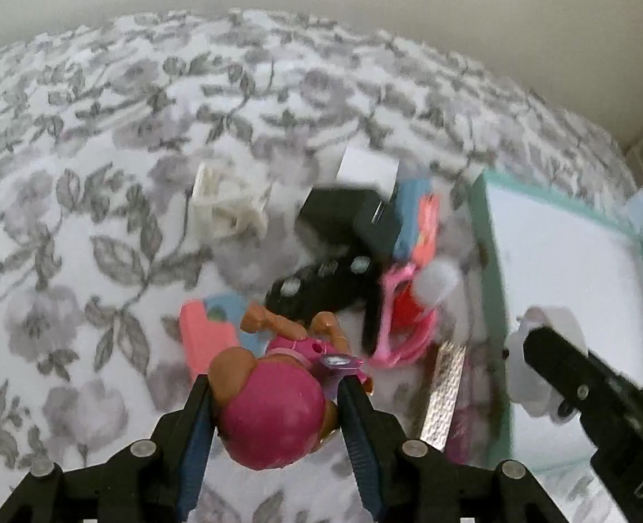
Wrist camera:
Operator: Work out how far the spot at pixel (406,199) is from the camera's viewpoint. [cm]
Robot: 23.3 centimetres
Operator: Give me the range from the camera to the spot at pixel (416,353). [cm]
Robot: 21.0 centimetres
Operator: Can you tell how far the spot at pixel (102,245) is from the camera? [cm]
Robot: 21.8 centimetres
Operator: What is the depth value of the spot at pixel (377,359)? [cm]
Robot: 19.5 centimetres
